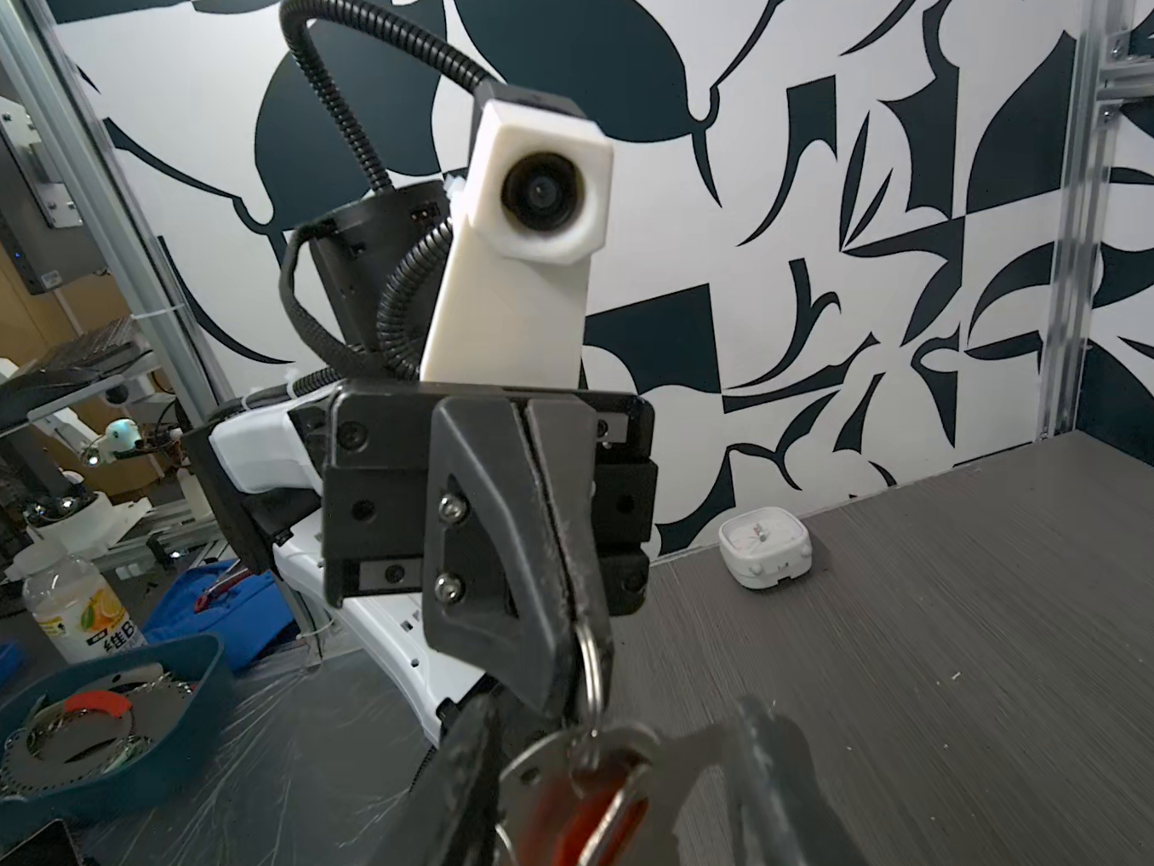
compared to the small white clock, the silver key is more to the left in this shot.
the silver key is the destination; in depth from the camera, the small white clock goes closer
